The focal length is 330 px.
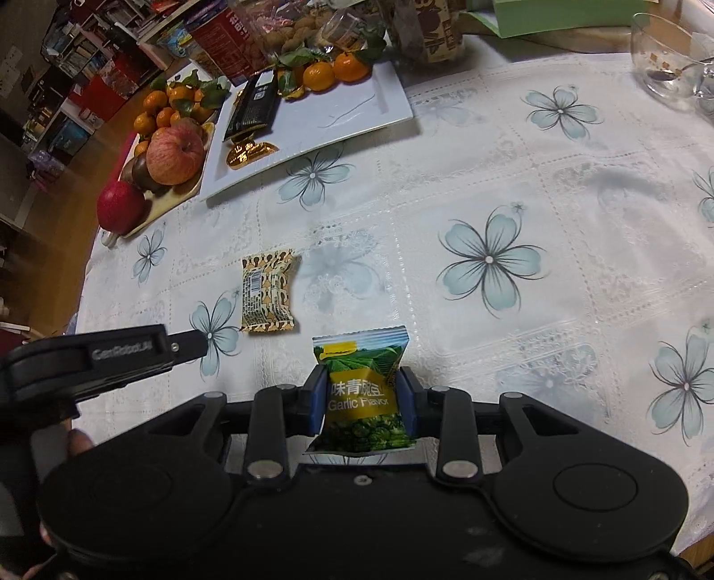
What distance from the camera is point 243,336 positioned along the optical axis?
10.79 inches

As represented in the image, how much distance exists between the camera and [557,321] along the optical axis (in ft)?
0.640

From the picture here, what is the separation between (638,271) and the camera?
7.11 inches

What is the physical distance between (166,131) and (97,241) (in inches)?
11.63

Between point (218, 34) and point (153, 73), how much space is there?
2265 millimetres

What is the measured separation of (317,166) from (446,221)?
143 millimetres

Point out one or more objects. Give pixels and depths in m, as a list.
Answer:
- table (513, 335): 0.203 m
- green pea packet (363, 397): 0.134 m

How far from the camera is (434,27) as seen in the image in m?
0.250

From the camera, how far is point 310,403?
0.098m

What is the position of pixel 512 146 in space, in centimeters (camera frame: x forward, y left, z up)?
(24.7, -12.6, 12.6)

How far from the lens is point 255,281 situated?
26.3 cm

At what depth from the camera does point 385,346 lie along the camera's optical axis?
0.143 m

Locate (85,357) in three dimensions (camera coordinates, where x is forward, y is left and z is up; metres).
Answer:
(0.089, 0.104, -0.024)

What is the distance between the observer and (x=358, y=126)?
0.285 meters

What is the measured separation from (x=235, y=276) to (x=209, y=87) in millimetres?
333

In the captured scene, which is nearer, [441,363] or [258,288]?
[441,363]

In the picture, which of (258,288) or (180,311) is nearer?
(258,288)

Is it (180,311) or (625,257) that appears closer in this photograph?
(625,257)
